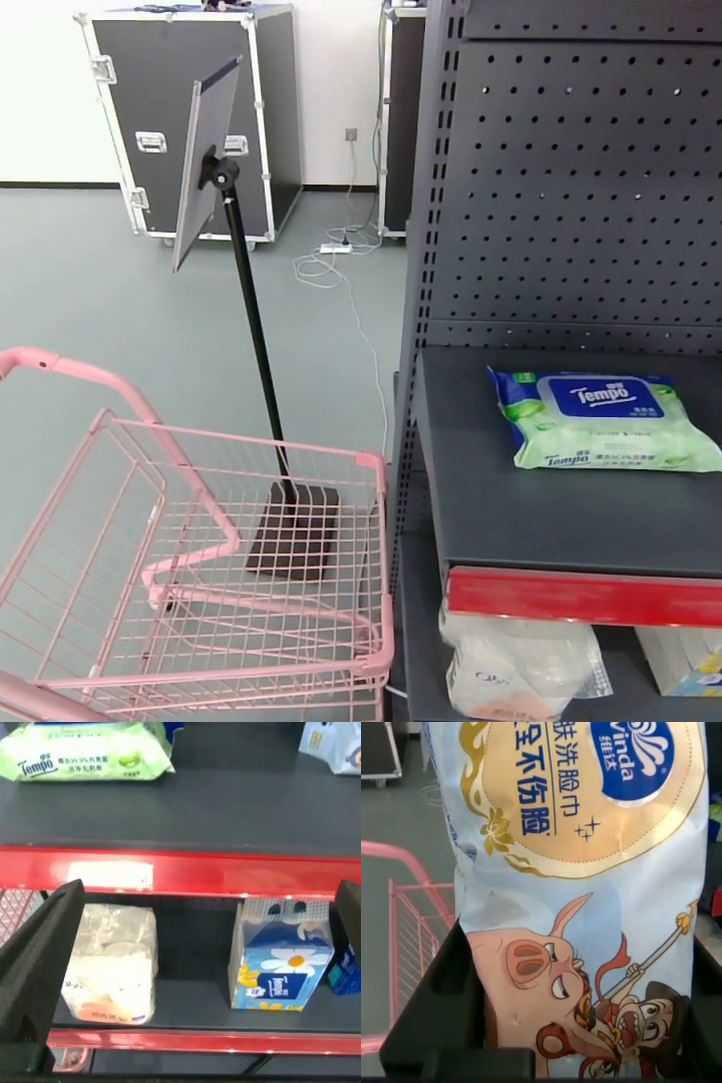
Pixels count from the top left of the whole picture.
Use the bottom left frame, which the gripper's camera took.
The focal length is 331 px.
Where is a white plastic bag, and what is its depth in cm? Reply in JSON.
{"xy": [109, 962], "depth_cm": 51.6}
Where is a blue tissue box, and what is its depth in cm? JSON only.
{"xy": [285, 968], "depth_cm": 51.7}
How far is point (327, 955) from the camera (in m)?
0.494
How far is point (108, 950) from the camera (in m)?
0.530
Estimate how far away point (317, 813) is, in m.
0.329
